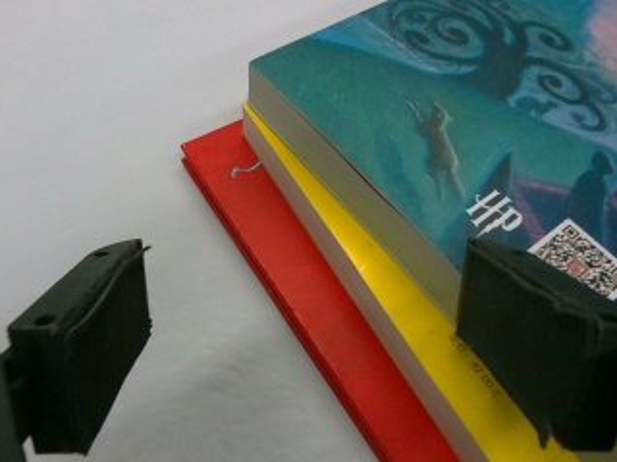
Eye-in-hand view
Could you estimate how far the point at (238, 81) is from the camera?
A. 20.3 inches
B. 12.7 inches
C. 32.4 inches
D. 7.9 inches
D.
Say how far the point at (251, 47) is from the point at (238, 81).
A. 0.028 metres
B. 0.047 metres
A.
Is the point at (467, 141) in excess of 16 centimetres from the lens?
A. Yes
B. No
B.
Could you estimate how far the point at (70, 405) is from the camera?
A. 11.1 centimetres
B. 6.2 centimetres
B.
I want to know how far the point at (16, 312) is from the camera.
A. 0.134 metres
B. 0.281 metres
A.
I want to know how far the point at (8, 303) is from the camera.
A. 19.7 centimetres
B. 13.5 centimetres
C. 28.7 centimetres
B.
